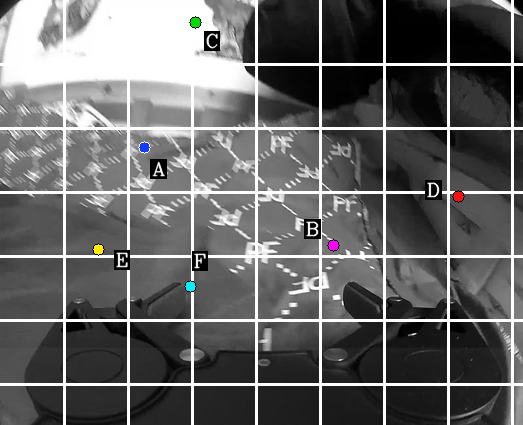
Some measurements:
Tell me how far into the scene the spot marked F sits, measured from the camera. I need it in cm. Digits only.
19.3
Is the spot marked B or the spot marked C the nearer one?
spot marked B
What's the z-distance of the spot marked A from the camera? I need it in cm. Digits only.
37.1
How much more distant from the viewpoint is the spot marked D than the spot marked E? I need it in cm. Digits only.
4.0
